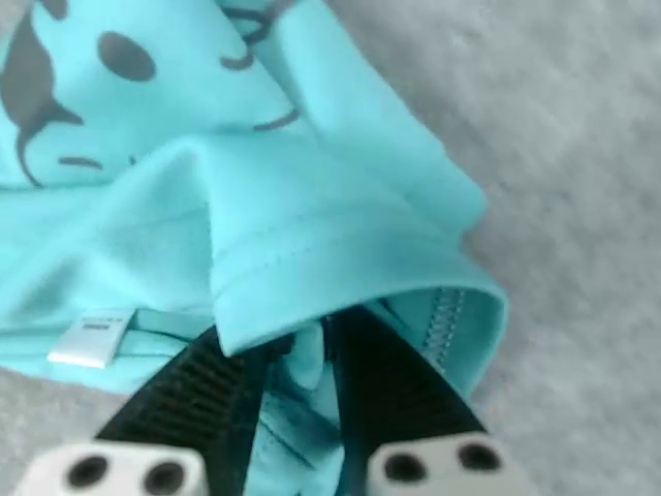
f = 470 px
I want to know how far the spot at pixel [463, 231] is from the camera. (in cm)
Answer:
13.8
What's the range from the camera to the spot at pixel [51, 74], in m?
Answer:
0.114
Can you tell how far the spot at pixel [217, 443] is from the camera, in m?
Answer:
0.082
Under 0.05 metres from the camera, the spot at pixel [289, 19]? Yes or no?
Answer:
no
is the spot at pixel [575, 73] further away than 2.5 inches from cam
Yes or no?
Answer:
yes
